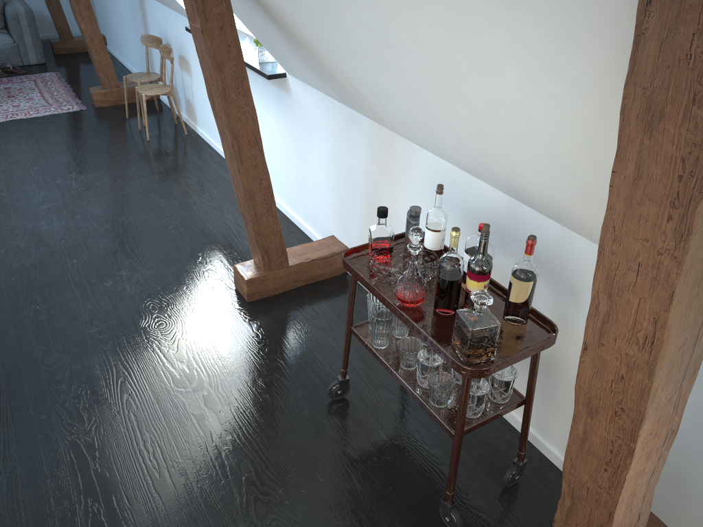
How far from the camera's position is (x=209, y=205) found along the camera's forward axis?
4136mm

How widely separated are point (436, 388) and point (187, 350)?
133 cm

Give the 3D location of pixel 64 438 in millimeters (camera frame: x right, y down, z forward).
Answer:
(-1141, 698, 2423)

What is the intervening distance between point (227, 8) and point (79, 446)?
6.02ft

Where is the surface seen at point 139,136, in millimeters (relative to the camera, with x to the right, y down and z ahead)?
(-1807, -1083, 5178)

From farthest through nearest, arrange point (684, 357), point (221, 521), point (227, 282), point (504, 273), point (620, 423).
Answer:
point (227, 282) → point (504, 273) → point (221, 521) → point (620, 423) → point (684, 357)

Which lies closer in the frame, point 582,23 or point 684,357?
point 582,23

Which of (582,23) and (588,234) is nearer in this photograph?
(582,23)

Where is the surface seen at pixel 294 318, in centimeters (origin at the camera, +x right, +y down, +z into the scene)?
(-29, 28, 311)

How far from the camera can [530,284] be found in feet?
6.14

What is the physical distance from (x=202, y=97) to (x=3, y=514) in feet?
11.7

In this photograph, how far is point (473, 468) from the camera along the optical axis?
2346 millimetres

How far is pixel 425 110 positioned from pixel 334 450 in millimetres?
1343

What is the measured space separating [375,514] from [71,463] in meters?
1.17

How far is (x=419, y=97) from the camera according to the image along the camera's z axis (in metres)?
2.00

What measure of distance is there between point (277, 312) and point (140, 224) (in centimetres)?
133

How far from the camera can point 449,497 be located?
2.06 meters

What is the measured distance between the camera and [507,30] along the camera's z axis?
1202 mm

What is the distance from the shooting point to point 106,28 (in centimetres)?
739

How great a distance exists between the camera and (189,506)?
218cm

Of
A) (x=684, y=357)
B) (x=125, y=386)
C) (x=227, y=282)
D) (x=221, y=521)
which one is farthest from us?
(x=227, y=282)

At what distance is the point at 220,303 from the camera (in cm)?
320

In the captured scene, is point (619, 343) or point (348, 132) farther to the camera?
point (348, 132)
